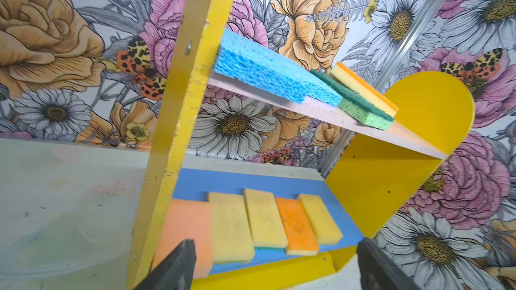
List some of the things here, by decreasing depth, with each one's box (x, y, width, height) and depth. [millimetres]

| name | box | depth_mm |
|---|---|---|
| yellow sponge | [297, 194, 46, 51] | 429 |
| orange sponge | [275, 198, 44, 58] | 385 |
| yellow sponge | [243, 189, 45, 60] | 364 |
| yellow sponge | [208, 192, 47, 72] | 315 |
| yellow sponge | [330, 62, 69, 55] | 306 |
| orange sponge | [152, 199, 61, 80] | 297 |
| green sponge | [310, 69, 84, 61] | 235 |
| blue sponge | [213, 29, 129, 78] | 132 |

